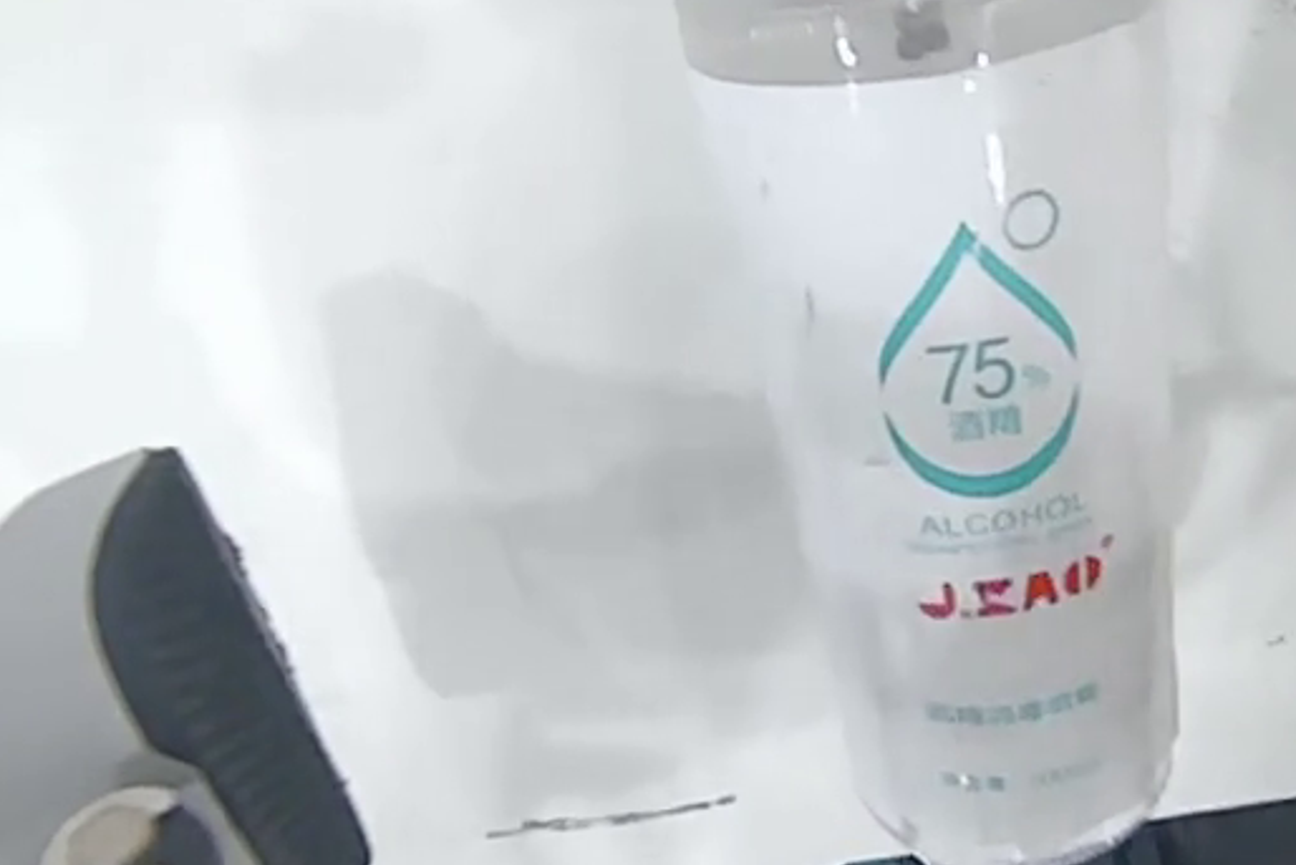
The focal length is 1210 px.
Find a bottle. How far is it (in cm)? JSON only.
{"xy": [931, 18], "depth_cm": 8.5}
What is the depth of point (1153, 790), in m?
0.134
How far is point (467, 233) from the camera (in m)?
0.126
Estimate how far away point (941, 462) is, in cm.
10.3
